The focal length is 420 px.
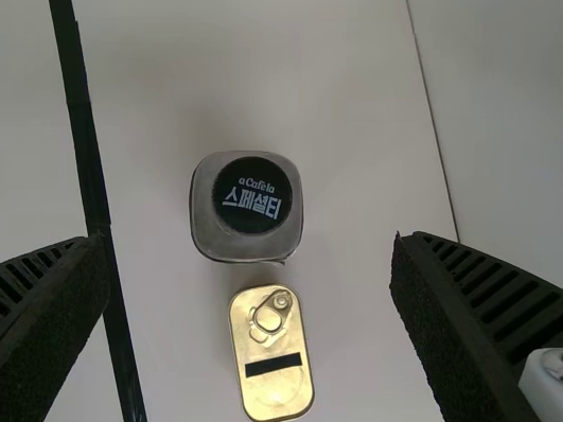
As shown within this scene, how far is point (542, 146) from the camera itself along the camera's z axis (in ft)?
0.931

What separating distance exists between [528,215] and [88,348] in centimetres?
35.9

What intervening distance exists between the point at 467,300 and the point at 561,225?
0.250 metres

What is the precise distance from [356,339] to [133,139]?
0.855 feet

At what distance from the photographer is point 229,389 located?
347 millimetres

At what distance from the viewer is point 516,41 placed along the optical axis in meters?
0.288

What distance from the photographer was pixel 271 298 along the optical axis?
312mm

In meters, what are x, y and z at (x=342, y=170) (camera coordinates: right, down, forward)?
(0.055, -0.037, 0.378)

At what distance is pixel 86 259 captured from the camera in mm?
103

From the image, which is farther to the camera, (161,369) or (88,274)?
(161,369)

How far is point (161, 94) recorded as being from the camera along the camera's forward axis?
0.362 meters

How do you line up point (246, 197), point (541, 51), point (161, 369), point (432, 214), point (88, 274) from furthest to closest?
point (432, 214) > point (161, 369) > point (541, 51) > point (246, 197) > point (88, 274)

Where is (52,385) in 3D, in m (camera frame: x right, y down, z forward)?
(-0.047, 0.036, 0.084)

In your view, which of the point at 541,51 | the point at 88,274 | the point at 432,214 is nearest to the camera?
the point at 88,274

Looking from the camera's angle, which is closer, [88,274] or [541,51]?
[88,274]

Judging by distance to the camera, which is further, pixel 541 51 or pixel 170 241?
pixel 170 241

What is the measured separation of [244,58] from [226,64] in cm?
1.7

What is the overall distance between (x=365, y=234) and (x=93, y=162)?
9.56 inches

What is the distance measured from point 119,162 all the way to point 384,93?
9.69 inches

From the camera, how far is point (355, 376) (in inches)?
14.27

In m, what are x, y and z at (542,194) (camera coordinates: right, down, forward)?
(0.184, -0.012, 0.292)

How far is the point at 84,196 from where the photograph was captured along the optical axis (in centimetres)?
34.6

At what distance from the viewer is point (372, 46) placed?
39.4 centimetres
